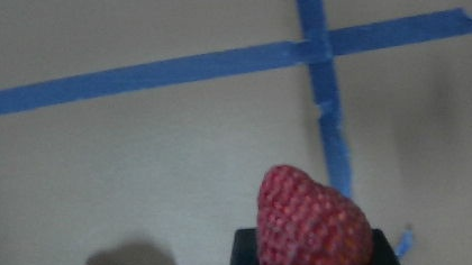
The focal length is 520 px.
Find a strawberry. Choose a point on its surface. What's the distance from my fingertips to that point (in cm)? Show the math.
Where the fingertips would meet: pixel (309, 261), depth ≈ 16.0 cm
Strawberry: pixel (315, 239), depth ≈ 12.8 cm
Forward = object depth - fingertip depth = 12.8 - 16.0 = -3.2 cm
Right of the fingertips ≈ -0.1 cm
Down from the fingertips ≈ -1.7 cm
Straight-line distance = √(forward² + right² + down²) = √((-3.2)² + (-0.1)² + (-1.7)²) = 3.6 cm
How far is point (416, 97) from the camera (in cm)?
19.4
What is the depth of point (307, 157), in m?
0.20
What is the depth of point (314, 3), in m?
0.19
